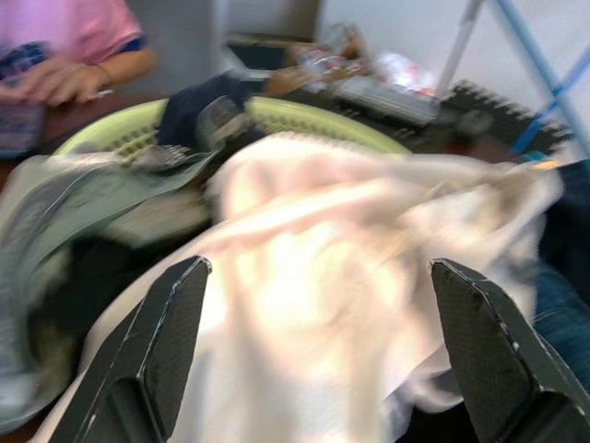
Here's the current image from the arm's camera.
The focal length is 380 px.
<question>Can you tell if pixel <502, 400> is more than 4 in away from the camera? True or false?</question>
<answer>false</answer>
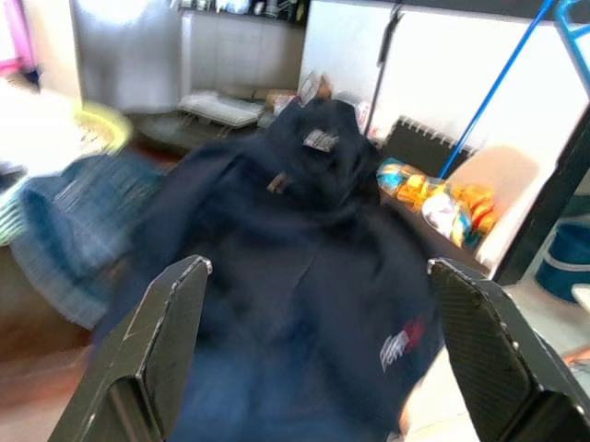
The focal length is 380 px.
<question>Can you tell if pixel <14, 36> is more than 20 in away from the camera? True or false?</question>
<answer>true</answer>
